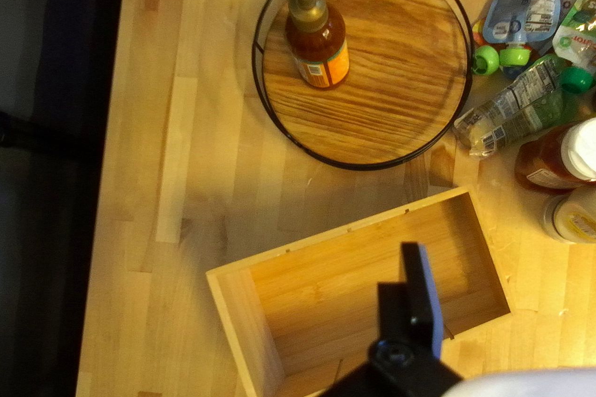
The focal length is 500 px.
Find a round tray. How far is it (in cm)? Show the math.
Pixel: (366, 124)
Opposite edges: (252, 66), (469, 66)
Span in the image = 469 - 252 = 217 px
Physical span ≈ 24.3 cm
Distance = focal length × physical span / span in the image = 500 × 24.3 / 217 = 56.0 cm
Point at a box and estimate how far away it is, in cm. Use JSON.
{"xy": [297, 292], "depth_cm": 56.2}
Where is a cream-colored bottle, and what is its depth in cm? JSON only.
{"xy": [595, 216], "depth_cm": 43.9}
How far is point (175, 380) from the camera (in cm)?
57.5
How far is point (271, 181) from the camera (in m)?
0.576
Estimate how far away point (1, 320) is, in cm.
64.5
